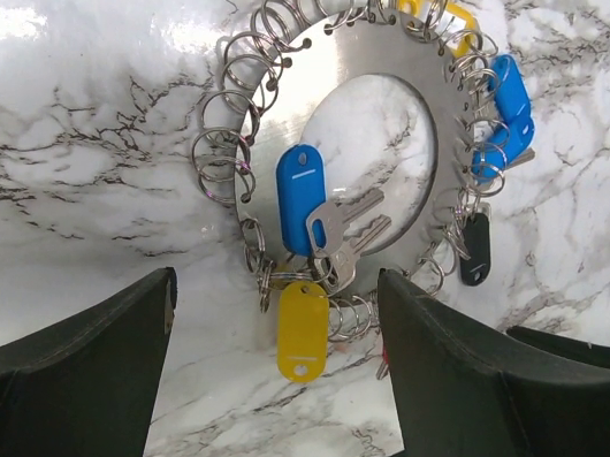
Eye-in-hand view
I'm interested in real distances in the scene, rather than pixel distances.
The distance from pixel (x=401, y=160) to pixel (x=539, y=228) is 138 millimetres.
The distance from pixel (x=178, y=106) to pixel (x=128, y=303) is 85 millimetres.
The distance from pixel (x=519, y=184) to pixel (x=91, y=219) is 243 millimetres.
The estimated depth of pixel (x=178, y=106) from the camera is 166 millimetres.
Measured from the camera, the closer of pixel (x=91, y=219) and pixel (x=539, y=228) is pixel (x=91, y=219).
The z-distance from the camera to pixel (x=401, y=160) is 227 millimetres.
